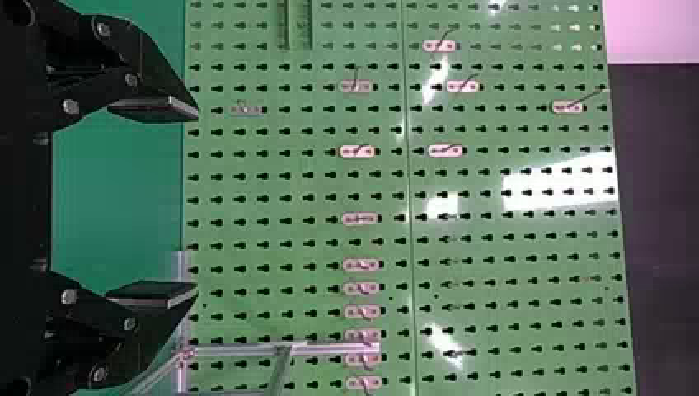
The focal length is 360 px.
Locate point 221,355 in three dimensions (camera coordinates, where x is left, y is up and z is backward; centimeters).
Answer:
(26.0, -31.8, -72.6)

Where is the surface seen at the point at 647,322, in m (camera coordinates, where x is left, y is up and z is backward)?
(-0.747, -0.305, -0.882)

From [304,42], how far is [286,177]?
312 mm

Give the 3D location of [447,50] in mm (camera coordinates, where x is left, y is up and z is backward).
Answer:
(-233, 351, -830)

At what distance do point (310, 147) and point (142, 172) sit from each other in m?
0.333

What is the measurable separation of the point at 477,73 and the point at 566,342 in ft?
2.111

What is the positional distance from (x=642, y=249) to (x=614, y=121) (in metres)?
0.334

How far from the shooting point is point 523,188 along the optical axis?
81.4 cm

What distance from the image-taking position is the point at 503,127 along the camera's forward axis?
826 mm

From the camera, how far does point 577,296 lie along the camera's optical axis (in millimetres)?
802

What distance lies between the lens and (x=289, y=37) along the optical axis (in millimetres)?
795

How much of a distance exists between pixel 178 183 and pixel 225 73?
266 mm

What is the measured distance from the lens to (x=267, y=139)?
0.788 metres

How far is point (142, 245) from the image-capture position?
0.608 metres

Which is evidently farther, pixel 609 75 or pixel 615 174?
pixel 609 75

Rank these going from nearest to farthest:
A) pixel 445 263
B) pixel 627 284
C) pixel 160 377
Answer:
pixel 160 377 → pixel 445 263 → pixel 627 284

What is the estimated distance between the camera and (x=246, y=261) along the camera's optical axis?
764mm

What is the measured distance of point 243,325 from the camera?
2.475 feet

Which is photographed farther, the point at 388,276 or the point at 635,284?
the point at 635,284

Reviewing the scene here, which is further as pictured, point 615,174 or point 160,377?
point 615,174

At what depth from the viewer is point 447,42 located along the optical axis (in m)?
0.832

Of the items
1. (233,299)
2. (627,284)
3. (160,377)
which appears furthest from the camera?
(627,284)

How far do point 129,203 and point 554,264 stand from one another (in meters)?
0.868
